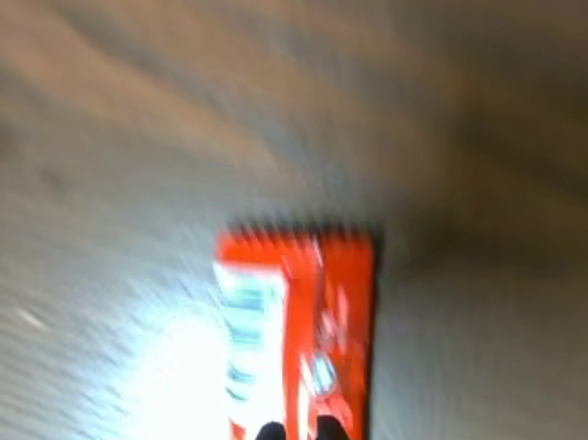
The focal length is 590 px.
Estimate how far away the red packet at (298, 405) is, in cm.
13.9
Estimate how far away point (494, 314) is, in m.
0.127
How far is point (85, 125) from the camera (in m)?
0.137
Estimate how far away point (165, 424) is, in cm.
14.5
